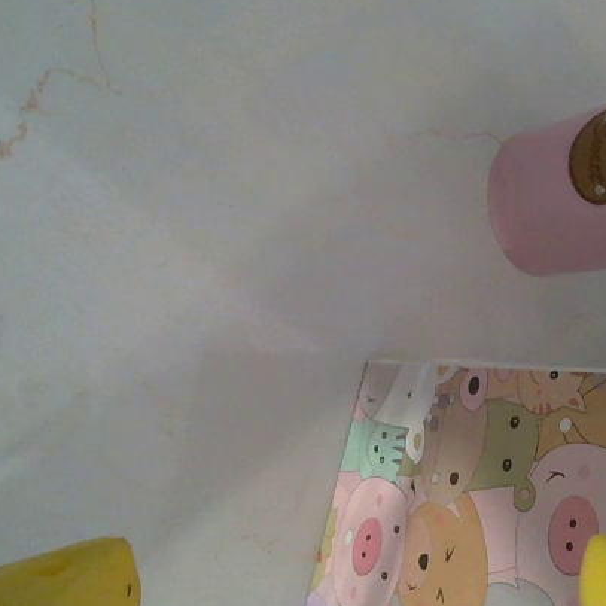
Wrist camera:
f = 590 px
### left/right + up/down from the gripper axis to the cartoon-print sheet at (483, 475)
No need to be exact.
To line the gripper up with the cartoon-print sheet at (483, 475) in its own frame, it should move 0.05 metres right and 0.08 metres down.

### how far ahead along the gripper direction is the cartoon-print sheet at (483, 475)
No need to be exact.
The forward distance from the fingertips along the tool axis to the cartoon-print sheet is 0.13 metres.

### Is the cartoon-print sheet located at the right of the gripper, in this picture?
Yes.

